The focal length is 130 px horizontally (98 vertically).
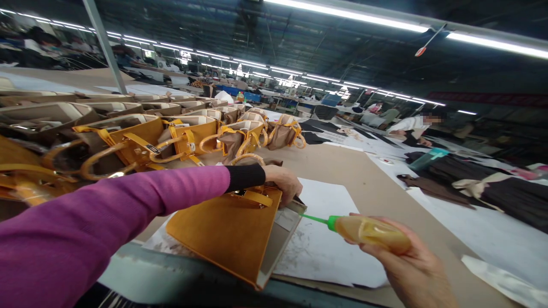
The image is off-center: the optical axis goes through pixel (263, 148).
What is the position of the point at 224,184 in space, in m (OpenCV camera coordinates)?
(-0.056, 0.070, 0.193)

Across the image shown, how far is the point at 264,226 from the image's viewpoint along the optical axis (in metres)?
0.218

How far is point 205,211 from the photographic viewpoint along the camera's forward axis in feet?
0.836

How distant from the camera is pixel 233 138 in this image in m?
0.455

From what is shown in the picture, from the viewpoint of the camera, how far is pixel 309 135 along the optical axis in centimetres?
104.9

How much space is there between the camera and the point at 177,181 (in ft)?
0.519

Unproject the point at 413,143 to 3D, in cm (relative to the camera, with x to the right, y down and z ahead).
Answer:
(196.6, -8.4, 172.8)

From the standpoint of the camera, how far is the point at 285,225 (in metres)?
0.275

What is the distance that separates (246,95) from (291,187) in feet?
14.143

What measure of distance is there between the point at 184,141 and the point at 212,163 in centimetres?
15.6

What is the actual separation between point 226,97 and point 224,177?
4.965ft

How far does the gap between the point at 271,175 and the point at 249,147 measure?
37.7 cm

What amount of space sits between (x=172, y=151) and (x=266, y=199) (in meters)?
0.410

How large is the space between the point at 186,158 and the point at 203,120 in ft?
0.687

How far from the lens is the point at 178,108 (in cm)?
60.8

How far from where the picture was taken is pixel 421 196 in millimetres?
613

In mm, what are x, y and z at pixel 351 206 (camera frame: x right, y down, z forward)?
(306, 266, 458)

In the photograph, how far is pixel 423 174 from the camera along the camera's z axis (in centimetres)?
95.8
